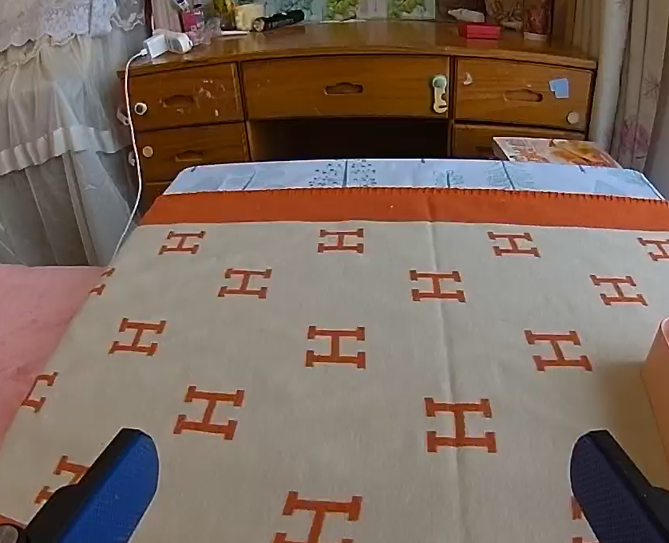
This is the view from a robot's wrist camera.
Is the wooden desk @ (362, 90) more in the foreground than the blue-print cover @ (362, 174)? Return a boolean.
false
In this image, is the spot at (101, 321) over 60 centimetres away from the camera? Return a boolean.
false
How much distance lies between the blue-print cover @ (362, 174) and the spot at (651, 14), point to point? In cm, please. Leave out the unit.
79.9
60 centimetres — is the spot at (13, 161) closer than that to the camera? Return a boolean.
false
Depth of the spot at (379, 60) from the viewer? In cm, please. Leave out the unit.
103.1
